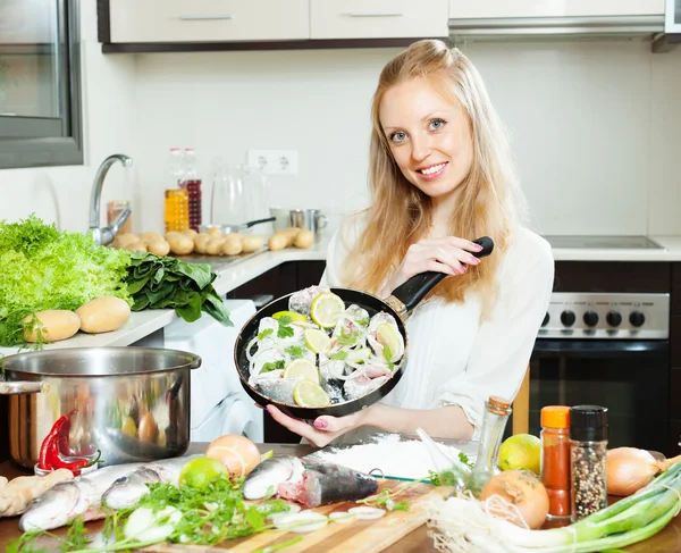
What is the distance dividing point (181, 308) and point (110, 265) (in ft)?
0.60

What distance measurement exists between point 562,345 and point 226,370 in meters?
1.16

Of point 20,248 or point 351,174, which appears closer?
point 20,248

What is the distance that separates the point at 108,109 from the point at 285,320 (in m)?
2.28

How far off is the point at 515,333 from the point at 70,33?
6.62 ft

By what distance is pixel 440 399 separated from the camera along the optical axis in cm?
167

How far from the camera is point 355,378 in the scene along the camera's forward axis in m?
1.27

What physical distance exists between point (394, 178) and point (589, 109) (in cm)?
183

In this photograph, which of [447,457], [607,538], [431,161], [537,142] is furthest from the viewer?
[537,142]

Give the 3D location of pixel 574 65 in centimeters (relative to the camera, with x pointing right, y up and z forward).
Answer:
(84, 76, 351)

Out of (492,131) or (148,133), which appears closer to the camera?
(492,131)

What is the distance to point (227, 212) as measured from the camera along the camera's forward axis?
367 cm

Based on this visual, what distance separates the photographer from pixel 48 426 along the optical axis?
1.15 metres

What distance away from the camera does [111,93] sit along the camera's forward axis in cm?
345

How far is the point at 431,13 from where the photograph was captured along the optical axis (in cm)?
319

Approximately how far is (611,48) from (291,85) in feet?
3.83

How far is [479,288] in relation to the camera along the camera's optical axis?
175 cm

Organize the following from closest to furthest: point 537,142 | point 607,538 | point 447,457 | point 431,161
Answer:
point 607,538
point 447,457
point 431,161
point 537,142

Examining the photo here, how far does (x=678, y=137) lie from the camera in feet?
11.5

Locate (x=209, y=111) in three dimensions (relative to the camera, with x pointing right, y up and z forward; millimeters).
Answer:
(-497, 623, 3691)

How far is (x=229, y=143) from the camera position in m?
3.70

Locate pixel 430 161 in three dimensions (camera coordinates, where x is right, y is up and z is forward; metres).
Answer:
(0.16, 0.20, 1.72)

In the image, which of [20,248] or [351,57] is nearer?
[20,248]
